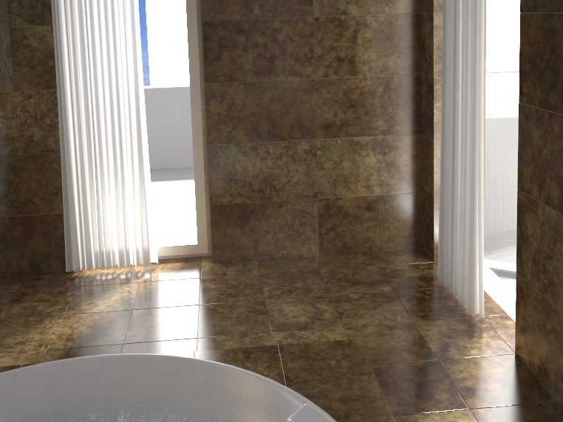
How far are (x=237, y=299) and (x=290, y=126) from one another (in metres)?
1.01

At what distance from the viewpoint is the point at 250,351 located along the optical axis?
8.82 feet

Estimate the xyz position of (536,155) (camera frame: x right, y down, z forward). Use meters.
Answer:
(0.97, -0.21, 2.45)

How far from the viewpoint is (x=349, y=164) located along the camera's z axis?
12.4ft

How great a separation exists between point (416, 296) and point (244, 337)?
0.93 metres

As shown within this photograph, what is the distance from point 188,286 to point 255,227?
532 millimetres

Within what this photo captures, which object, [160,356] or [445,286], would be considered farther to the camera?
[445,286]

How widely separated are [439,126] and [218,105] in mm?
1257

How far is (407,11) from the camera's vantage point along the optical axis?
3.55 m

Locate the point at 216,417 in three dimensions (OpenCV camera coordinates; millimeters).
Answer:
(-225, 699, 2379)

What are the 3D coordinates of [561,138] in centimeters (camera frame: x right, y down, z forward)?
(99, -26, 226)

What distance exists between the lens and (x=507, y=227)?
3.62 metres

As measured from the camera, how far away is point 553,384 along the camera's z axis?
101 inches

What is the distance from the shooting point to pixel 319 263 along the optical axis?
12.6ft

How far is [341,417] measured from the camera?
2277 millimetres

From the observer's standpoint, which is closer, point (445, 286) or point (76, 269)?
point (445, 286)

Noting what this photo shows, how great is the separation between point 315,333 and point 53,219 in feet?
5.47

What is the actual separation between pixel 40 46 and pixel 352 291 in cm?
214

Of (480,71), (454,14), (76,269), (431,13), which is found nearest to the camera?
(480,71)

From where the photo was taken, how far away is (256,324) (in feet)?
10.4

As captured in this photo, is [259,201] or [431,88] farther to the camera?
[259,201]

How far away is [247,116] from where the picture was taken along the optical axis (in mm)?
3643

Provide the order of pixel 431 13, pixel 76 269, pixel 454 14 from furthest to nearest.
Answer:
pixel 76 269 → pixel 431 13 → pixel 454 14
